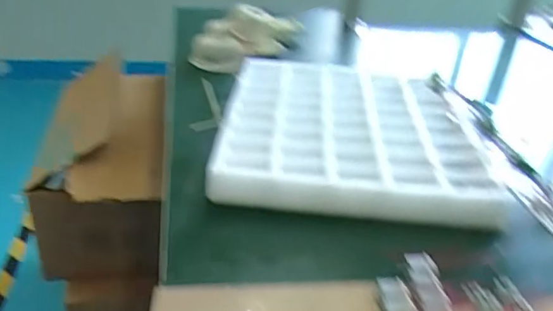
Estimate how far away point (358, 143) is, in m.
0.620
